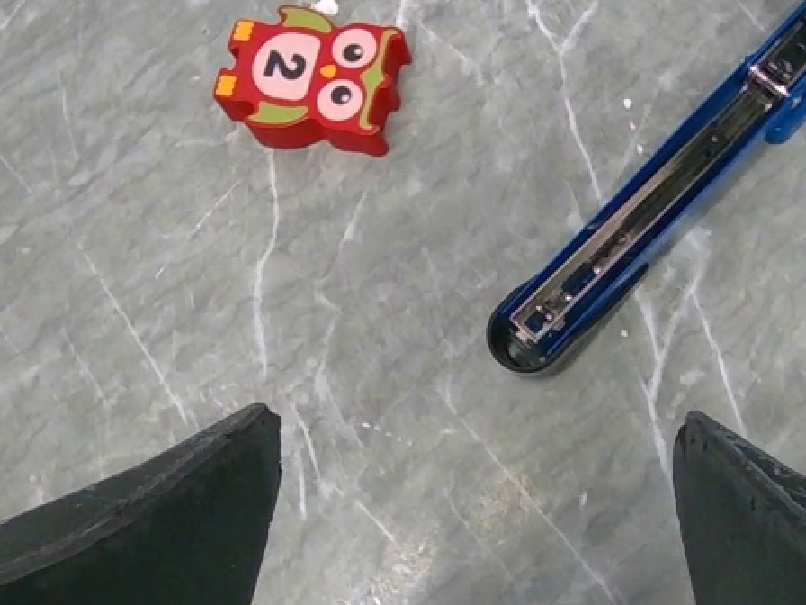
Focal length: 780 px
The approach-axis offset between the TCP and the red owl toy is 18.5 centimetres.
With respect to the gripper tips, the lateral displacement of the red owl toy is 7.5 centimetres to the left.
